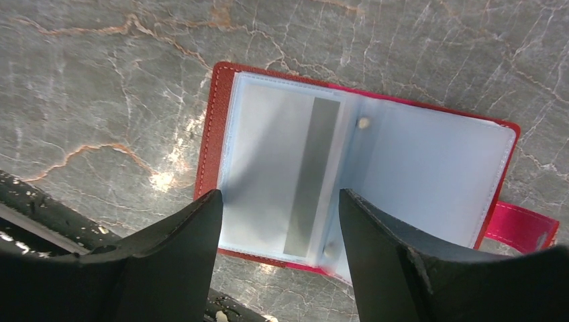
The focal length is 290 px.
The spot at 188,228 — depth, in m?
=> ~0.095 meters.
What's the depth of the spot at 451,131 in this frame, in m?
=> ~0.146 meters.
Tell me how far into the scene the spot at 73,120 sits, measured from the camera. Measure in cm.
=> ~15.7 centimeters.
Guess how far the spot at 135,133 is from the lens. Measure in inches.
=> ~6.2 inches.
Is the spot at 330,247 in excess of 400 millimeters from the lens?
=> No.
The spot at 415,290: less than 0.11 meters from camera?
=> Yes.
